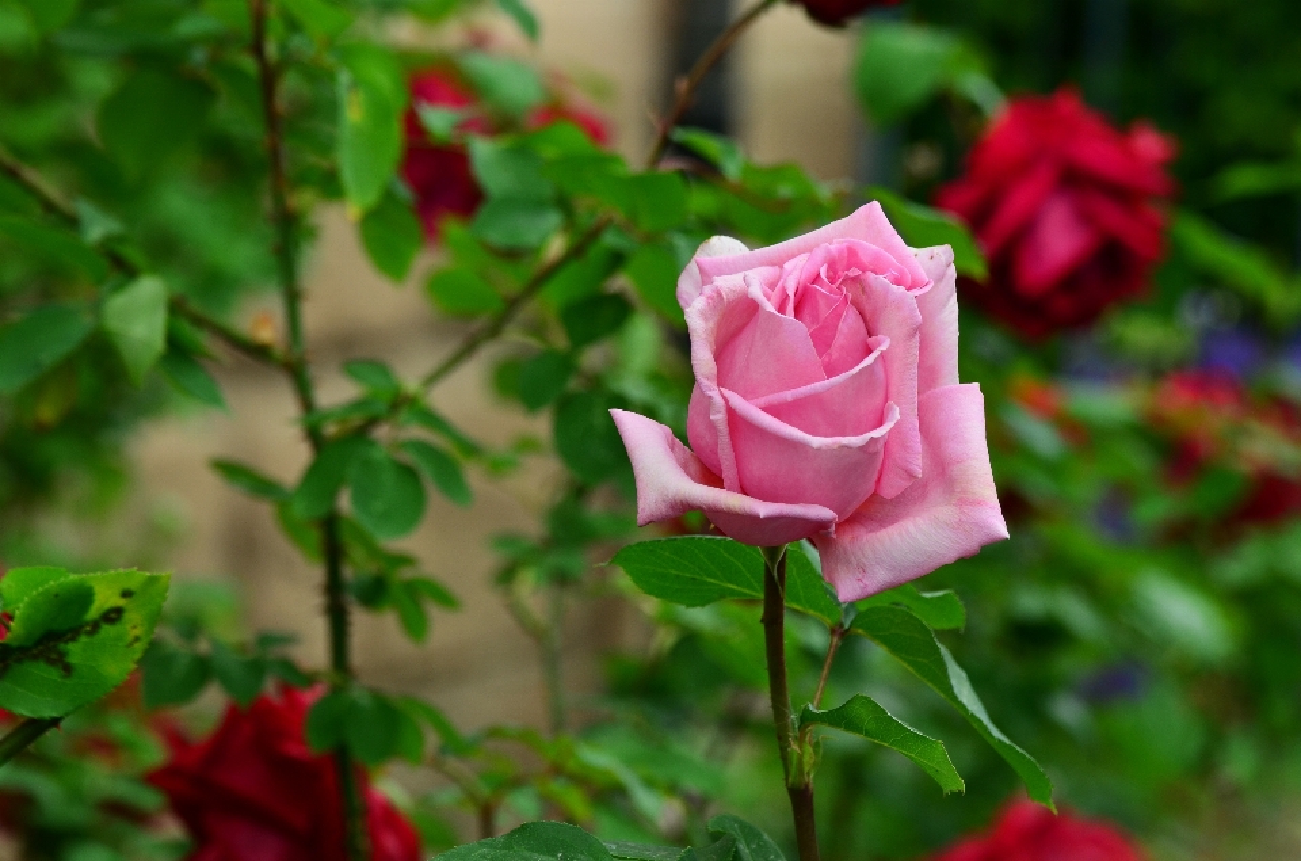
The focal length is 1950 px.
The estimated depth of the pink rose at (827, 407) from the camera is 333 mm.
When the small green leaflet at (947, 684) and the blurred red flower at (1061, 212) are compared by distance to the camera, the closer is the small green leaflet.
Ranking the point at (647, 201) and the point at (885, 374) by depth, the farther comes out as the point at (647, 201).
